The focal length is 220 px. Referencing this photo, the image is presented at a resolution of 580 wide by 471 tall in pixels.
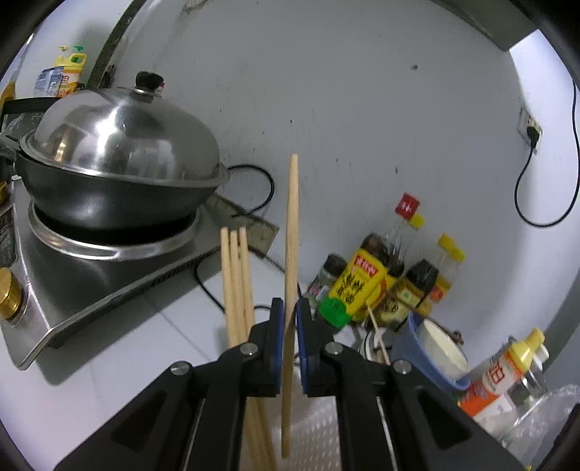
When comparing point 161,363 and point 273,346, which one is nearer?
point 273,346

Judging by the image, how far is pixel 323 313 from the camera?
0.365m

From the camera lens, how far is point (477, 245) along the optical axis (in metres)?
0.356

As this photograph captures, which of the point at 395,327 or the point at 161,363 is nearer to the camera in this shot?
the point at 161,363

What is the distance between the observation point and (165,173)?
7.03 inches

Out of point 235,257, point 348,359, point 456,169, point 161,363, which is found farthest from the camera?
point 456,169

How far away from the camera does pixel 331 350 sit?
0.252 ft

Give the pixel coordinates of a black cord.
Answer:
[516,187]

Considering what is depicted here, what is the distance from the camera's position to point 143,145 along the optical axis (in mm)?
157

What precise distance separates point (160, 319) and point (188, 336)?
1.69 inches

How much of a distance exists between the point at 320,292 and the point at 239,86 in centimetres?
47.6

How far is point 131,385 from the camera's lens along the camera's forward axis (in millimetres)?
146

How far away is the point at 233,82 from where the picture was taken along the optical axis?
397mm

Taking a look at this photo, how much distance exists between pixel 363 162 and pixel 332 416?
1.328ft

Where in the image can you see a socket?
(530,128)

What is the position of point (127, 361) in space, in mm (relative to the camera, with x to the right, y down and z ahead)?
(-167, 119, 165)

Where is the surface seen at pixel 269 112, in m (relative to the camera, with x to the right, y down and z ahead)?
(-0.037, -0.281, 0.404)

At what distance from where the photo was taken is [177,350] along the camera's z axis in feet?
0.700

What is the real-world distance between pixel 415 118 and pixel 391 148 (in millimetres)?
89
